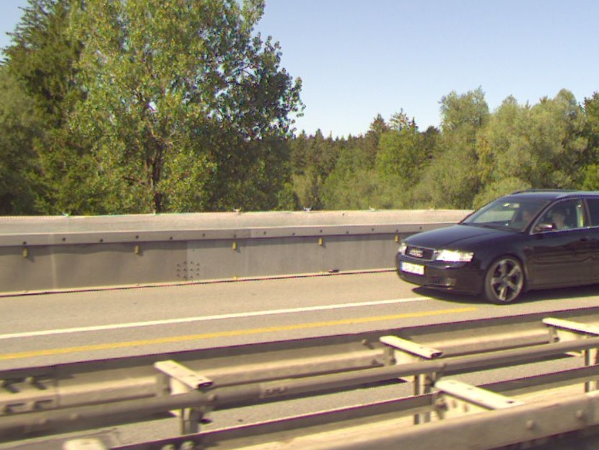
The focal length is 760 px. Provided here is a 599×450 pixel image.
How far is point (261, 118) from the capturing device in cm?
4643

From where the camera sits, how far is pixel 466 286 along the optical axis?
10.6m

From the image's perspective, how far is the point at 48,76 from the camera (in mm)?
59124

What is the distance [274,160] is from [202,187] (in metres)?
5.65

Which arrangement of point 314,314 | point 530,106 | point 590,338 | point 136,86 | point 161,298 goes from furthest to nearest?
1. point 530,106
2. point 136,86
3. point 161,298
4. point 314,314
5. point 590,338

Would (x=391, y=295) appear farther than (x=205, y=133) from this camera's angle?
No

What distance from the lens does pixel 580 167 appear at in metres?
77.3

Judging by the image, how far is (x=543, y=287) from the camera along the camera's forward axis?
1055 cm

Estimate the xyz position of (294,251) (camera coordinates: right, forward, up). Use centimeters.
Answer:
(-6, 1218, -39)

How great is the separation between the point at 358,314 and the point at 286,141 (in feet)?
130

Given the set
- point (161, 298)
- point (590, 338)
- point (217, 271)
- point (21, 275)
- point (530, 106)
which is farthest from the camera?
point (530, 106)

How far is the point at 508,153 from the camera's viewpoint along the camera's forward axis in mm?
74241

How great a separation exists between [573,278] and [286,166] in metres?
38.2

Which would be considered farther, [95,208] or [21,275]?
[95,208]

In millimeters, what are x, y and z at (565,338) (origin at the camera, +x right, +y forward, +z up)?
(1611, 4570, -659)

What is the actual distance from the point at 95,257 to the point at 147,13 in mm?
33118

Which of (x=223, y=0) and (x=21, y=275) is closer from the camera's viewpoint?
(x=21, y=275)

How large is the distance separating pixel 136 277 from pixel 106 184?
10721 mm

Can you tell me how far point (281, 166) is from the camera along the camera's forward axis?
4884cm

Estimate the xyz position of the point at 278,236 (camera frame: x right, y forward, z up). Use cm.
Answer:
(-32, 1208, -17)

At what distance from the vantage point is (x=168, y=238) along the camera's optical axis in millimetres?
11262

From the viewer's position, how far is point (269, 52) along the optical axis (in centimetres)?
4716

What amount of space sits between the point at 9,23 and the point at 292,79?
36.3 metres
